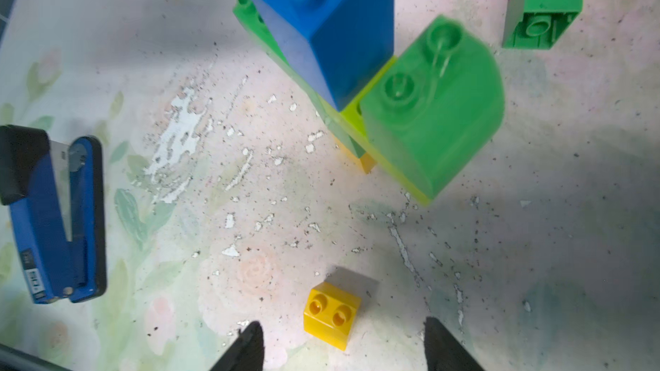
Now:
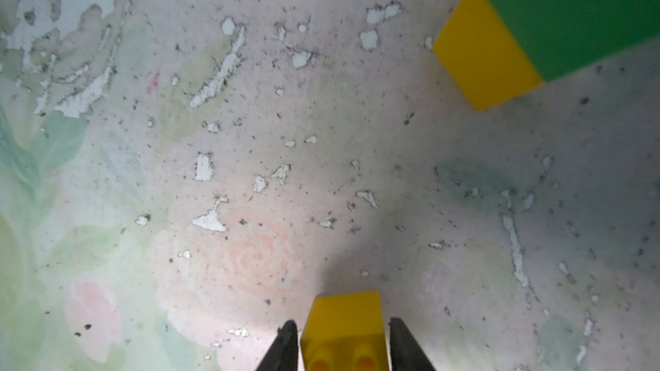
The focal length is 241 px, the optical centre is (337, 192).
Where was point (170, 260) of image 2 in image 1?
[208, 277]
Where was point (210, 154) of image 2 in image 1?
[233, 213]
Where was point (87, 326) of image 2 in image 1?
[155, 328]
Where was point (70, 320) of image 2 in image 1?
[146, 325]
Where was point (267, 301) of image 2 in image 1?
[261, 299]
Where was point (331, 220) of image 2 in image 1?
[296, 242]
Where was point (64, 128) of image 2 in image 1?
[163, 209]
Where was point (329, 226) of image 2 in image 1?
[295, 246]
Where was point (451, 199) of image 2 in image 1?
[360, 222]
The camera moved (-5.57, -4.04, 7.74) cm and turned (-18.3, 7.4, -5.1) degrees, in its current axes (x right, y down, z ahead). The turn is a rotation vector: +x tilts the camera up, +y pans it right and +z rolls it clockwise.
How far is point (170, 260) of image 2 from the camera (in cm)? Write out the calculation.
Match in image 1: (208, 277)
Lens distortion: small
Corrected for the turn = (208, 277) rotated by (18.3, -7.4, 5.1) degrees = (169, 187)
Shift in y = 187 - 260 = -73 px
Pixels from centre = 187 - 192 = -5 px
Depth = (focal length * move down - pixels from centre * move ahead) / shift = (241 * (-4.04) - (-5) * 7.74) / (-73) = (-973.64 - (-38.7)) / (-73) = -934.94 / (-73) = 12.8 cm
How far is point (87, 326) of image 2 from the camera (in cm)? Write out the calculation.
Match in image 1: (155, 328)
Lens distortion: small, but non-square pixels can throw off triangulation
Depth by eye: about 13.0 cm
